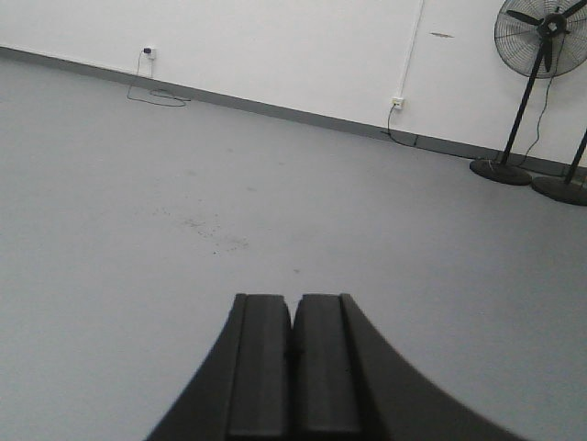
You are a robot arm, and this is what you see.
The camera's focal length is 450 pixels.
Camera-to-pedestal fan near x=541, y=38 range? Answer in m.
2.82 m.
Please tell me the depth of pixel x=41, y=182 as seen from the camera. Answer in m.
2.18 m.
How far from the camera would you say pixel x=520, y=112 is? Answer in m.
3.07 m.
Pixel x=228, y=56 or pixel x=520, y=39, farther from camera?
Pixel x=228, y=56.
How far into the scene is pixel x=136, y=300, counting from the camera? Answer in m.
1.51 m.
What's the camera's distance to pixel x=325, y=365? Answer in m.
0.11 m.
